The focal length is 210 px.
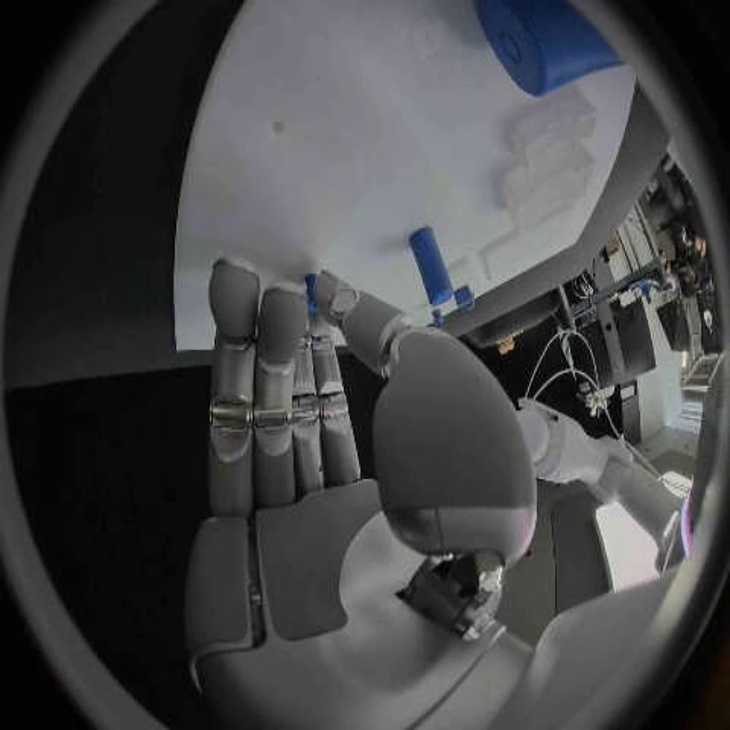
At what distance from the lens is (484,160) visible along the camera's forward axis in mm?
81

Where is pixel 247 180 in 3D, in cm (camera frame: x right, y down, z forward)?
(-4.6, -6.0, 6.3)

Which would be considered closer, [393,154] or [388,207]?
[393,154]

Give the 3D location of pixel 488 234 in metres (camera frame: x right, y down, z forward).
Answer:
(0.121, -0.096, 0.152)

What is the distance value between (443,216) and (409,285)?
0.282 feet

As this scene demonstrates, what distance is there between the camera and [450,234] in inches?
5.60

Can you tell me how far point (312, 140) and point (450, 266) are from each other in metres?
0.174

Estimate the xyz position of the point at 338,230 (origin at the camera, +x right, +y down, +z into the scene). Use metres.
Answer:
(-0.012, -0.063, 0.111)

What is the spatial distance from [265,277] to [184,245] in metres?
0.055

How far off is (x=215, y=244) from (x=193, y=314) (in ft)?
0.211

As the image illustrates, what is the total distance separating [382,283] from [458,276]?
0.327ft

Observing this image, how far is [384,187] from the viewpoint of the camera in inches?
3.61

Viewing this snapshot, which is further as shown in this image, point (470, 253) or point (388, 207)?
point (470, 253)

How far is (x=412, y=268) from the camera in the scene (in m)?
0.176

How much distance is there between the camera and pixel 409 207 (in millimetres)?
109

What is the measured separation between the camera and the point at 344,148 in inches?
2.65

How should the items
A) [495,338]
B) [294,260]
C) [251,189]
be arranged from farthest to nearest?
1. [495,338]
2. [294,260]
3. [251,189]

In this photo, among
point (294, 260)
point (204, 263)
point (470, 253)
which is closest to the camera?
point (204, 263)

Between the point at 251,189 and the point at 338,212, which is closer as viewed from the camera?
the point at 251,189

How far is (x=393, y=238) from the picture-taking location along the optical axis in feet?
0.431

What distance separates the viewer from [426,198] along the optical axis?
10.4 cm

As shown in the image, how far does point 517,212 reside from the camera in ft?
0.407

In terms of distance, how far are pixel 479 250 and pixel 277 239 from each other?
0.611 ft
